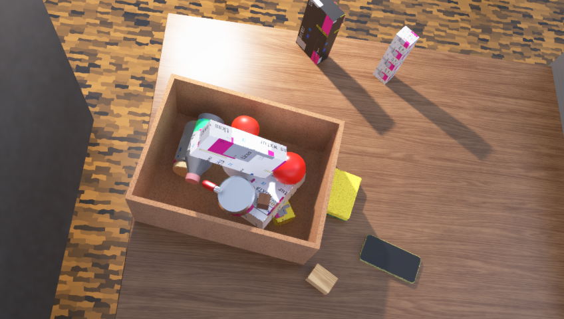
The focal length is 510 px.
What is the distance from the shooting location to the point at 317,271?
1145 mm

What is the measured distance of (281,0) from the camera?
7.909ft

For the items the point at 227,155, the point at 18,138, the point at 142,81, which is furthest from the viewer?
the point at 142,81

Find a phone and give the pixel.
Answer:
[390,258]

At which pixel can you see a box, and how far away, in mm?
(237,149), 1016 mm

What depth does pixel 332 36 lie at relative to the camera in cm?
128.8

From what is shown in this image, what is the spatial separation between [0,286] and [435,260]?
1101 mm

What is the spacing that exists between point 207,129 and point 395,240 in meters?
0.550

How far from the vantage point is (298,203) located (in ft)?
4.029

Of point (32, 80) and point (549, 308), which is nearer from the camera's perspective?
point (549, 308)

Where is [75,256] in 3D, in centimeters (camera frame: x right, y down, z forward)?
(-75.0, 35.1, 184.1)

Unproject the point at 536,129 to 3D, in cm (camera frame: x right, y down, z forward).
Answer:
(71.2, -8.5, 141.8)

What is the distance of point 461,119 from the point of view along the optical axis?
4.571 ft

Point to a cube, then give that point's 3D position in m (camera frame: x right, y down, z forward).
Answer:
[263,201], at (-0.040, 0.090, 1.099)

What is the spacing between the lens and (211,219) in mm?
1011

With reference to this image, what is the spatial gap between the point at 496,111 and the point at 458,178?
0.825 feet

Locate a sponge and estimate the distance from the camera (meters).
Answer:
(342,195), 1.226 meters

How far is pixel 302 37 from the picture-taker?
136.0cm

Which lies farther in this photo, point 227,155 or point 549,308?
point 549,308

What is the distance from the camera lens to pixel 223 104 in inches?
46.20

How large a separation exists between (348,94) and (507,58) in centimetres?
148.6
